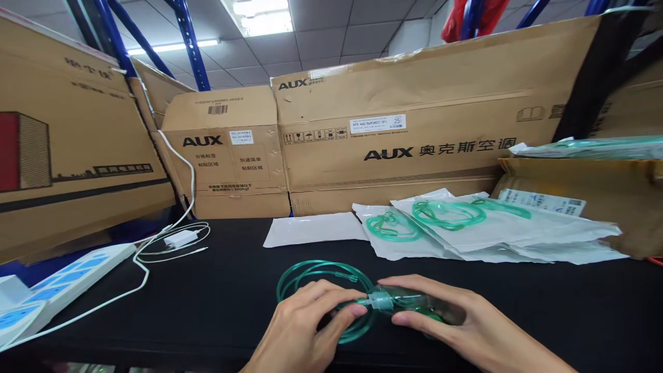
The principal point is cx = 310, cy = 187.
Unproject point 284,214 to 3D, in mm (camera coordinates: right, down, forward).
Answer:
(-89, 123, 553)

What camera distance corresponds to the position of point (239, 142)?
0.479 m

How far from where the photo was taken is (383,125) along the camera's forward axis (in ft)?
1.427

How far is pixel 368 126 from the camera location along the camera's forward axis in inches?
17.27

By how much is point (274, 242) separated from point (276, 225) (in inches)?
4.06

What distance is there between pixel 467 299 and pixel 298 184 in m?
0.433

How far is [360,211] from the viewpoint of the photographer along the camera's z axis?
1.578ft

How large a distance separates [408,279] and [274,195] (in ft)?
1.400

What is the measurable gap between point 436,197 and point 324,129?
0.411 m

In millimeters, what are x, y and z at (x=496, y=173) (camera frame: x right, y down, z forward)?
(552, -55, 484)

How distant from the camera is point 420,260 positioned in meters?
0.307

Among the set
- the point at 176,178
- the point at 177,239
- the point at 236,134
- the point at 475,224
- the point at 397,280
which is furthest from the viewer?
the point at 176,178

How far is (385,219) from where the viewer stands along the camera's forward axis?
455 millimetres

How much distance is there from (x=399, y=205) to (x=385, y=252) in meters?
0.229

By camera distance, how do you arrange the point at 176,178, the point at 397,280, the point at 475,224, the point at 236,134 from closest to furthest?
the point at 397,280, the point at 475,224, the point at 236,134, the point at 176,178

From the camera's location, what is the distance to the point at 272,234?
0.408 m

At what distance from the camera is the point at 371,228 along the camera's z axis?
0.414 meters

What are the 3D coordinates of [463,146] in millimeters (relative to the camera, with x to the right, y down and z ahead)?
(407, -145, 435)

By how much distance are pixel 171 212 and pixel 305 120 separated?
59.4cm

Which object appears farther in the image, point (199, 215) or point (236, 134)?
point (199, 215)

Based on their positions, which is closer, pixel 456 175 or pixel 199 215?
pixel 456 175

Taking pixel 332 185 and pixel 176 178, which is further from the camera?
pixel 176 178

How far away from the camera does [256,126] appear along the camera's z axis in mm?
466
